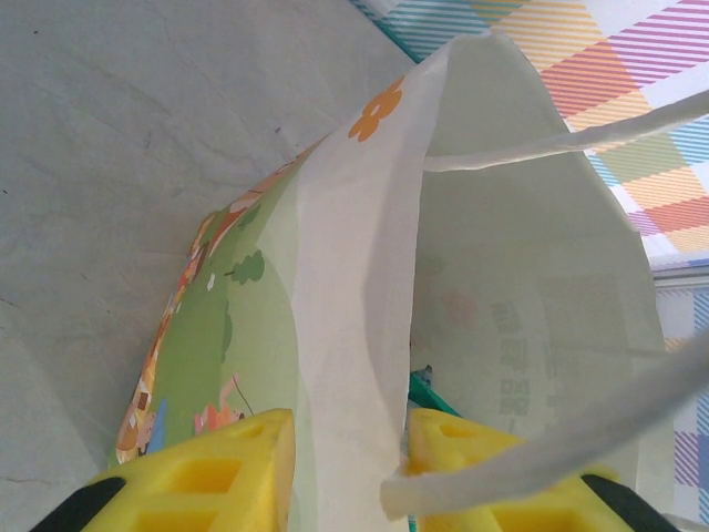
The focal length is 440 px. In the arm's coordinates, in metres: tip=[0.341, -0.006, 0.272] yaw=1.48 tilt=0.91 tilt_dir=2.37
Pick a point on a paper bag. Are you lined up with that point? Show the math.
Paper bag: pixel (289, 315)
Where the gripper would land if it went straight down: (110, 384)
Offset right in the image ≈ 0.011 m
Offset up in the image ≈ 0.029 m
Image right, in the arm's axes = (cos(yaw), sin(yaw)) = (cos(1.48), sin(1.48)) = (0.091, 0.996)
Image up, in the arm's axes = (-sin(yaw), cos(yaw)) = (-0.996, 0.091)
Move = offset right * image right + offset up * image up = 0.011 * (0.091, 0.996) + 0.029 * (-0.996, 0.091) = (-0.028, 0.014) m
Target = tip + move = (0.341, -0.006) + (-0.028, 0.014) = (0.313, 0.008) m
Length of the move = sqrt((-0.028)^2 + 0.014^2) = 0.031 m
Lined up (within 0.02 m)? 0.031 >= 0.02, so no
